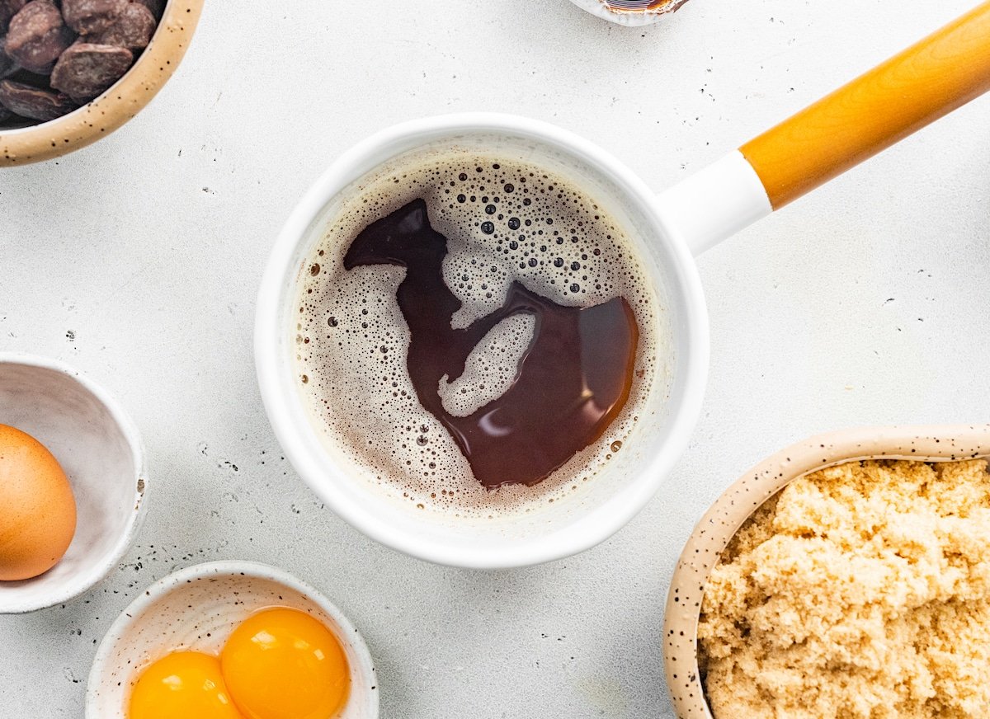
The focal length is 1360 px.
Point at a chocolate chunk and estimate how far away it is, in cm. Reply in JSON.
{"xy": [89, 69], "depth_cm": 42.6}
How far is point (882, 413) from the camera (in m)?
0.496
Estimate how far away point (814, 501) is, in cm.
43.3
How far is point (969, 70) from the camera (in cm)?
41.3
